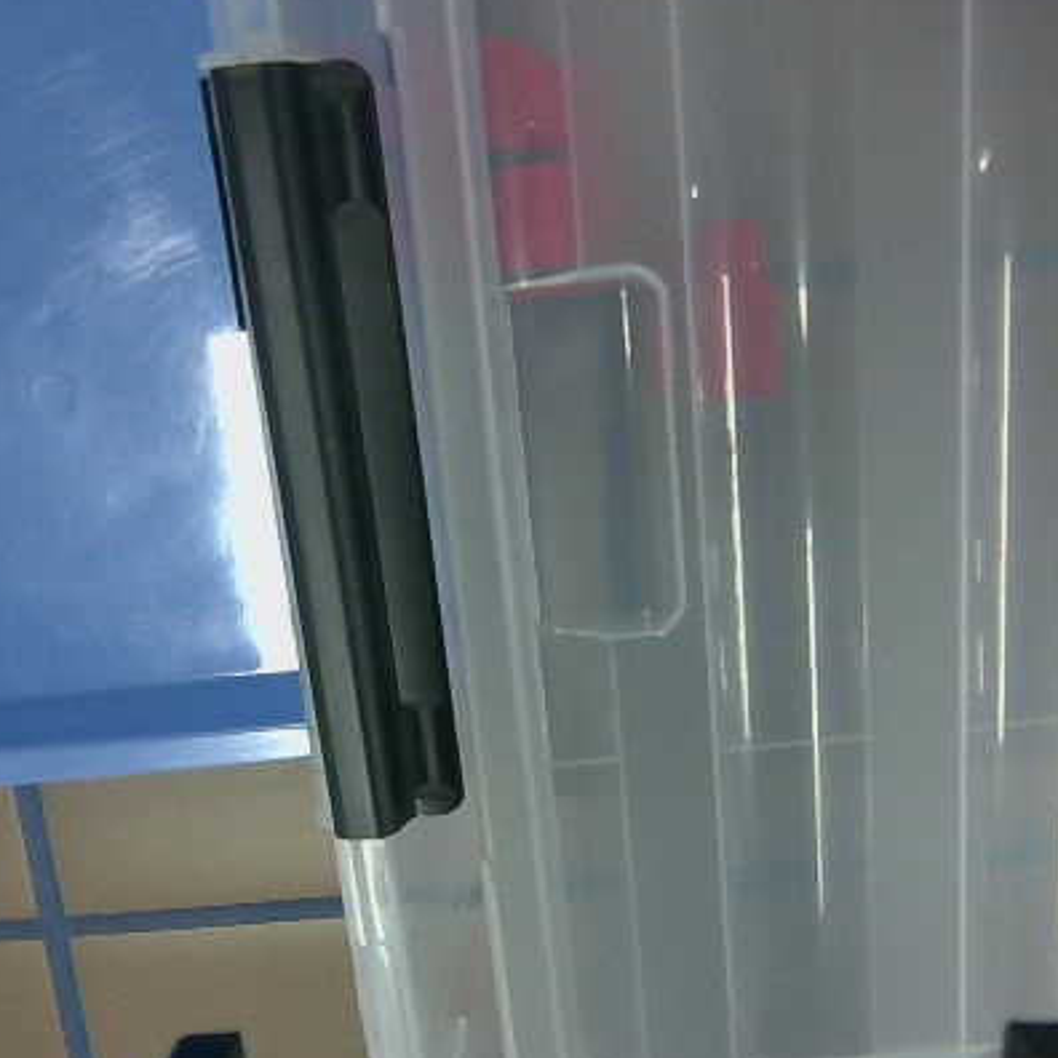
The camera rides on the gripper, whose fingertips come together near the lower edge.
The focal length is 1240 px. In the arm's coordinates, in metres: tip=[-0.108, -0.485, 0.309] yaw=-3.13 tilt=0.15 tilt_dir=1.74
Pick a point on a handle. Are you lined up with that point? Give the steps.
Handle: pixel (303, 183)
Where the gripper would land: (538, 550)
Gap right in the image: about -0.052 m
Gap up in the image: about 0.118 m
Image right, in the arm's axes = (cos(yaw), sin(yaw)) = (cos(-3.13), sin(-3.13)) = (-1.000, -0.012)
Image up, in the arm's axes = (-sin(yaw), cos(yaw)) = (0.012, -1.000)
Move = gap right * image right + gap up * image up = -0.052 * (-1.000, -0.012) + 0.118 * (0.012, -1.000) = (0.053, -0.117) m
Target = tip + move = (-0.108, -0.485) + (0.053, -0.117) = (-0.055, -0.602) m
Length of the move = sqrt(0.053^2 + (-0.117)^2) = 0.128 m
Lined up (within 0.02 m)? 0.128 >= 0.02, so no
